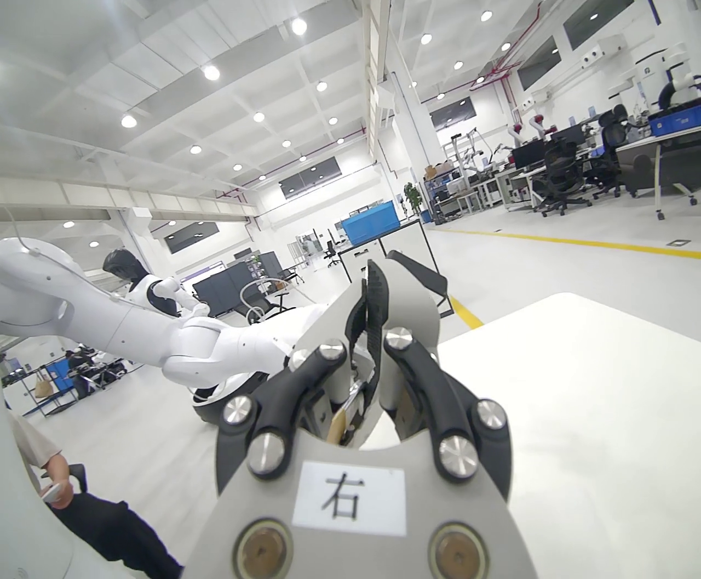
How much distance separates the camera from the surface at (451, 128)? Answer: 6.94 m.
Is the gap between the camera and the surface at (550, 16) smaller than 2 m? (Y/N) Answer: N.
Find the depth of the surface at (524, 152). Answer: 4.33 m.
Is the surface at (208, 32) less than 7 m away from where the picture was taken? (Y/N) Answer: Y.
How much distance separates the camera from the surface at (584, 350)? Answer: 0.42 m.
